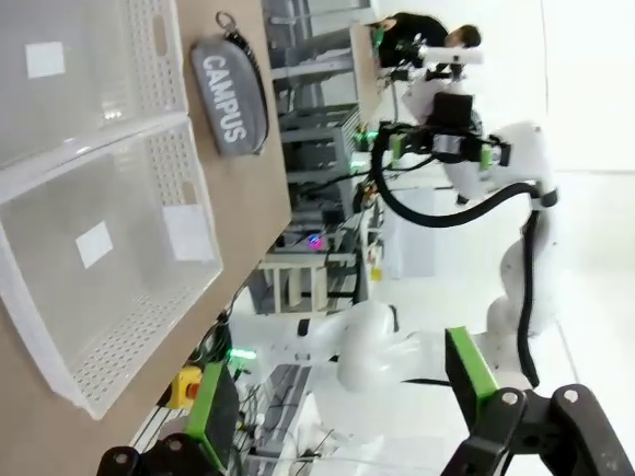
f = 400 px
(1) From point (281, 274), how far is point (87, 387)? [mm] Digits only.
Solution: 2250
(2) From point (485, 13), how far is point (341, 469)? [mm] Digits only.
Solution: 3624
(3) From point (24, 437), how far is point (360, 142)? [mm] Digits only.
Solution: 2549
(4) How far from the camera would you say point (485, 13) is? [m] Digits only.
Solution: 2.966
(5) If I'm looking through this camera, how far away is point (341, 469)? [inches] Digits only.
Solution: 48.4
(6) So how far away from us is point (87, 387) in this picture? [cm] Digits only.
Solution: 33.3
